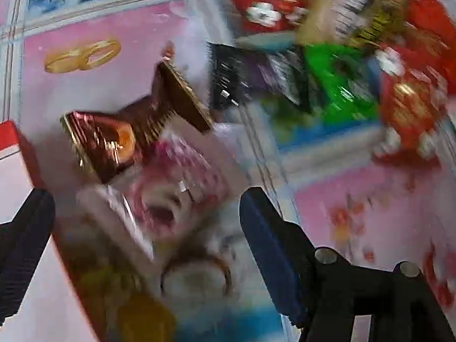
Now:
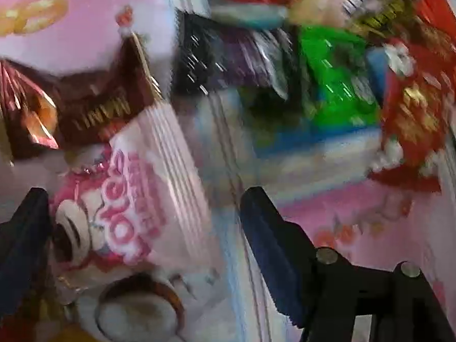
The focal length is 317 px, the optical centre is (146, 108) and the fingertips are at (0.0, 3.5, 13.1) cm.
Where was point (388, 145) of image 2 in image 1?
[387, 133]
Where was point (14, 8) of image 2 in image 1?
[76, 49]
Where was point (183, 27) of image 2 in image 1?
[215, 55]
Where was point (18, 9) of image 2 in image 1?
[79, 49]
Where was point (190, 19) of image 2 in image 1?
[219, 49]
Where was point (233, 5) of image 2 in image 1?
[251, 34]
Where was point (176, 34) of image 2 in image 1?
[210, 61]
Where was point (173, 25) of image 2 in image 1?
[207, 54]
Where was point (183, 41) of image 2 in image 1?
[216, 66]
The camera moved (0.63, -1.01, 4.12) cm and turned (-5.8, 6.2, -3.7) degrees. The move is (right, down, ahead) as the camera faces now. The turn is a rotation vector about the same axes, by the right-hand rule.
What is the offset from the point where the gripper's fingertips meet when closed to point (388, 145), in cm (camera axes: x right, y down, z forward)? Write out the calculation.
Same point in image 1: (387, 133)
Lens distortion: too large to triangulate
Estimated depth ≈ 11.8 cm
Right of the camera ≈ 11.5 cm
Down from the camera ≈ 1.7 cm
Offset = (right, down, depth) - fingertips = (11.5, 1.7, 11.8) - (0.0, 3.5, 13.1) = (11.5, -1.8, -1.3) cm
Between the fingers? no
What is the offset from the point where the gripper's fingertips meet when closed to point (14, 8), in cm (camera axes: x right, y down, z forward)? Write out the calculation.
Same point in image 1: (76, 49)
Lens distortion: too large to triangulate
Estimated depth ≈ 16.0 cm
Right of the camera ≈ -7.4 cm
Down from the camera ≈ -5.6 cm
Offset = (right, down, depth) - fingertips = (-7.4, -5.6, 16.0) - (0.0, 3.5, 13.1) = (-7.4, -9.1, 2.9) cm
Between the fingers? no
